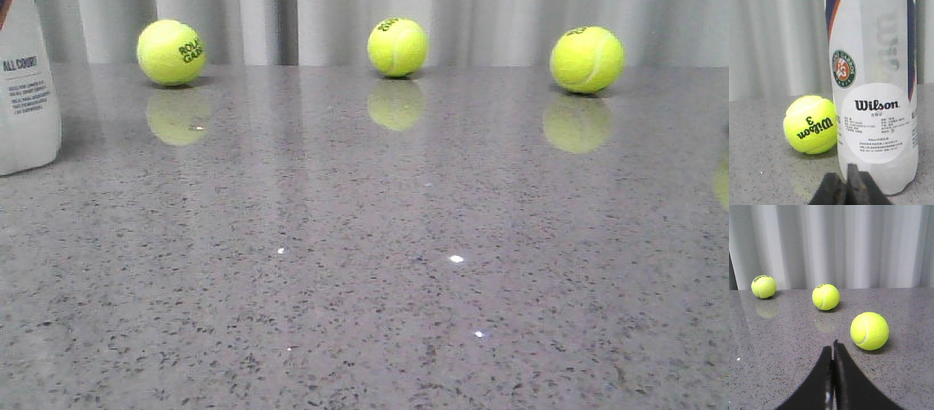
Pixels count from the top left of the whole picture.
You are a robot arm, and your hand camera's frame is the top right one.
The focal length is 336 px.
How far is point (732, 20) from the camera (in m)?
0.619
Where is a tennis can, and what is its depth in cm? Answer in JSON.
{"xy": [875, 84], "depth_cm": 26.4}
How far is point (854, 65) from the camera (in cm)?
26.3
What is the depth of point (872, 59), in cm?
25.9
